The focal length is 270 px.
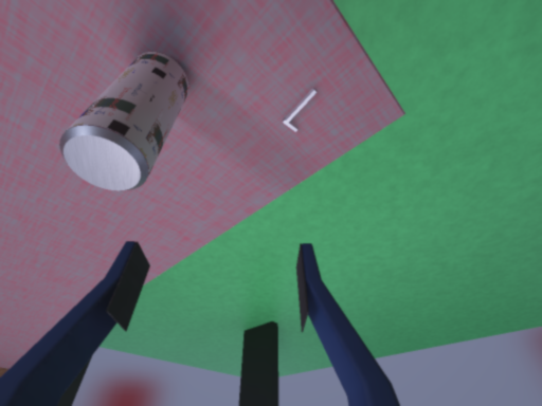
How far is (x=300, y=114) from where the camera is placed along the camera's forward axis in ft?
0.95

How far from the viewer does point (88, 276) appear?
55.9 cm

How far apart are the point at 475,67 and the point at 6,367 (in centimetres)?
229.9

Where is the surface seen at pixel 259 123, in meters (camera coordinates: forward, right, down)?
(0.299, -0.012, -0.089)

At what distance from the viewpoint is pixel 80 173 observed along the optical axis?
178mm

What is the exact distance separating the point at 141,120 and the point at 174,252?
0.35 m

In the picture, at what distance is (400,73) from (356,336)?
1.22 meters

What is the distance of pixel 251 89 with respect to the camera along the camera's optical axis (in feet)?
0.89

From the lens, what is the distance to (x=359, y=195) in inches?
61.51

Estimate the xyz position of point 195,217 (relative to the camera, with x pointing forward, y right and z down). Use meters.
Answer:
(0.418, -0.118, 0.022)

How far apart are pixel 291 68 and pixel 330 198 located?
1.37 meters

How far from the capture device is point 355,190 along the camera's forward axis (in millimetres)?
1538

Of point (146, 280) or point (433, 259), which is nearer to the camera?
point (146, 280)

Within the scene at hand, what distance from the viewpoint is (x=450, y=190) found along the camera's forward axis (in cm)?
153.3

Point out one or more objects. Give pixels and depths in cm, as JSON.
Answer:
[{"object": "hex key", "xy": [297, 110], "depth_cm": 28.1}, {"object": "can", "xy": [127, 124], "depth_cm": 16.9}]

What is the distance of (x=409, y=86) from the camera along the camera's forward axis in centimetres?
110.1

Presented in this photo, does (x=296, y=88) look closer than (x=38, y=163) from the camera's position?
Yes

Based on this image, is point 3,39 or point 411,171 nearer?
point 3,39
